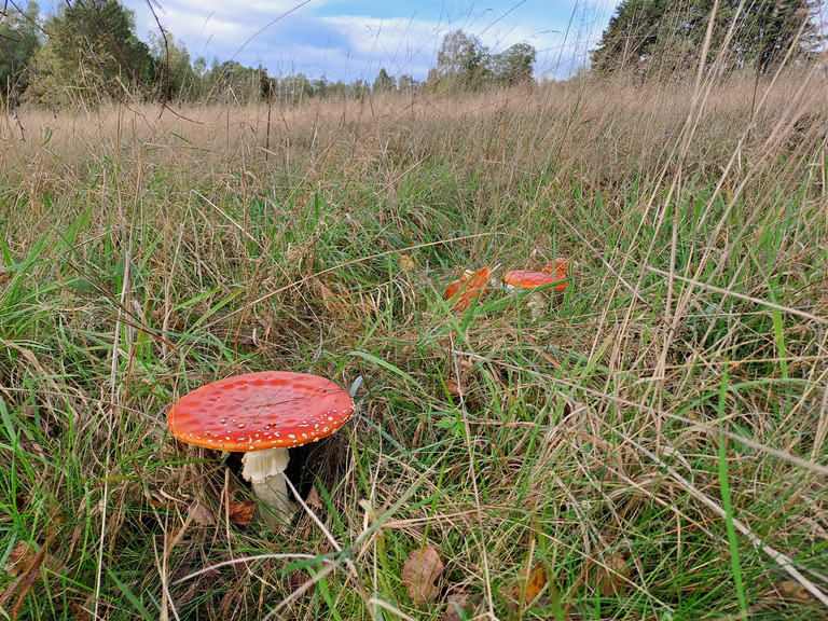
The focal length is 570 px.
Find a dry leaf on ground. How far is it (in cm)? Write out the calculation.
Pixel: (422, 575)
Edge pixels: (418, 605), (426, 547)
Apparent size = sqrt((426 - 418)^2 + (605 - 547)^2) = 59 px
True size: about 4.3 cm
Depth = focal length * true size / apparent size = 570 * 4.3 / 59 = 41.5 cm
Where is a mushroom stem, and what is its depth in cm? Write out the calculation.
Pixel: (270, 483)
Edge pixels: (260, 451), (281, 524)
Apparent size = sqrt((281 - 260)^2 + (524 - 451)^2) = 76 px
True size: about 6.7 cm
Depth = focal length * true size / apparent size = 570 * 6.7 / 76 = 50.2 cm
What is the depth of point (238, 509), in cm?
52.3
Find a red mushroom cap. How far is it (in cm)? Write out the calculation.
Pixel: (260, 412)
Edge pixels: (167, 421), (353, 403)
Apparent size = sqrt((353 - 167)^2 + (421 - 403)^2) = 187 px
True size: about 15.1 cm
Depth = focal length * true size / apparent size = 570 * 15.1 / 187 = 46.0 cm
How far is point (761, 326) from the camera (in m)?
0.52
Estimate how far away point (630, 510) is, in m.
0.41
